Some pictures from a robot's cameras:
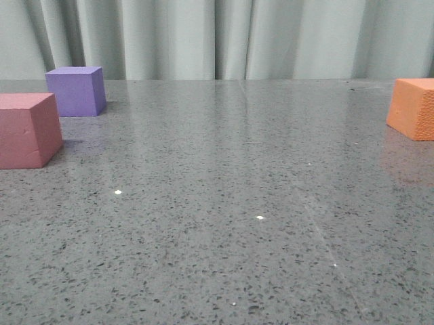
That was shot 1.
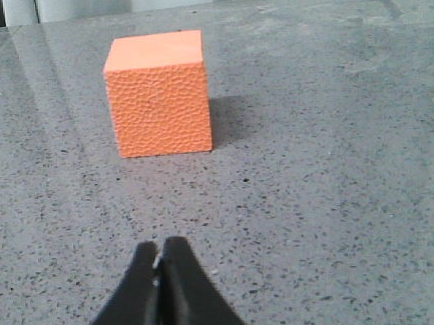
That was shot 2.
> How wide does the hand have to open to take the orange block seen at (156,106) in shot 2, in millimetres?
about 58 millimetres
